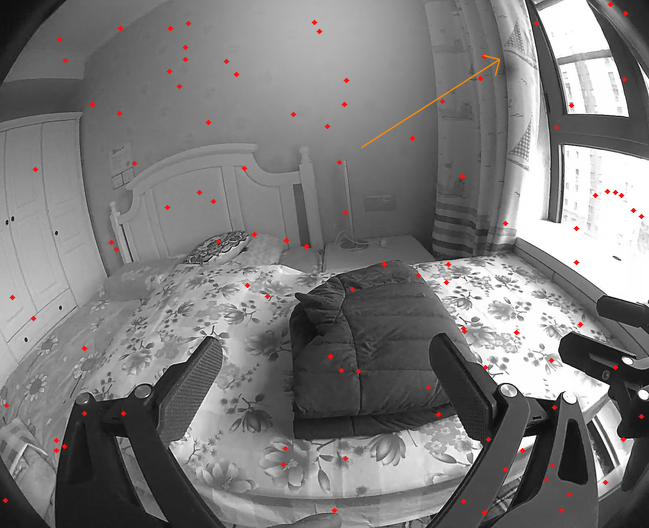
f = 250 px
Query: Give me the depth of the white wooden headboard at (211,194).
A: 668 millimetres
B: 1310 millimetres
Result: B
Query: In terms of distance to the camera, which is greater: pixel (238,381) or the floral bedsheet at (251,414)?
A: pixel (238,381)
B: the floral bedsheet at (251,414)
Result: A
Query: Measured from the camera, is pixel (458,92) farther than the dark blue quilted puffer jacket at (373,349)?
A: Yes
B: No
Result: A
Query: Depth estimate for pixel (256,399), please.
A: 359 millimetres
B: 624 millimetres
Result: A
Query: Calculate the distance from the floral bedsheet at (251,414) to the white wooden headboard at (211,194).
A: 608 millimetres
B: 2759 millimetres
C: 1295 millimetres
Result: C
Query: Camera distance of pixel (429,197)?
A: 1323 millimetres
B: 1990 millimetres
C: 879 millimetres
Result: A
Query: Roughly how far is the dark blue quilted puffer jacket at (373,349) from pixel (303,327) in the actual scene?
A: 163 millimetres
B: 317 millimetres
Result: A
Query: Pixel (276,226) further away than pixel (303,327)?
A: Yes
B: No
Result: A
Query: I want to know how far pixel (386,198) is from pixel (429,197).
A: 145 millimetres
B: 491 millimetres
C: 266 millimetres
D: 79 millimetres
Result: C
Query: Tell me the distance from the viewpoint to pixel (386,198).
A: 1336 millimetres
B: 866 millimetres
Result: A
